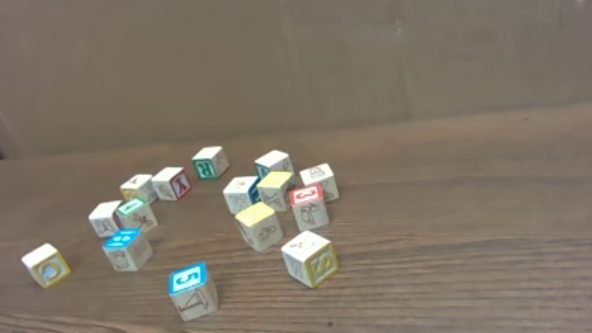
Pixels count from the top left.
The estimated width of the bright blue printed cube located at (193, 293) is 0.034 metres.
The distance from the white cube located at (306, 250) to the bright blue printed cube located at (193, 293) is 0.096 metres.
Width-wise, the white cube located at (306, 250) comes in at 0.043 metres.
